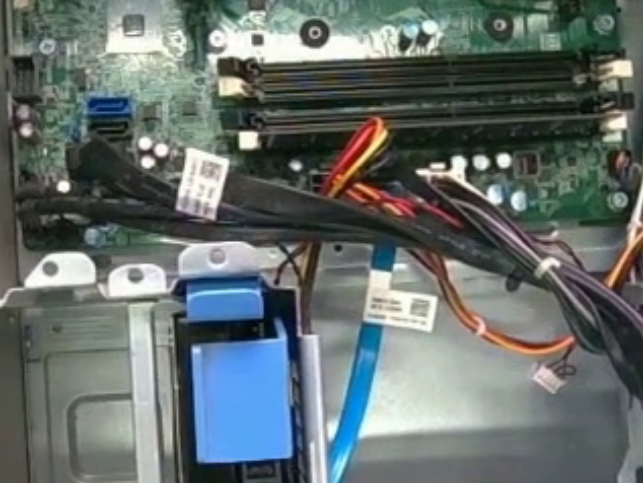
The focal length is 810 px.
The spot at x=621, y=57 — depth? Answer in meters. 0.32 meters.
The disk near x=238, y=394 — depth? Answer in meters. 0.17 meters.
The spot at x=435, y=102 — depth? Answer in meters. 0.32 meters.
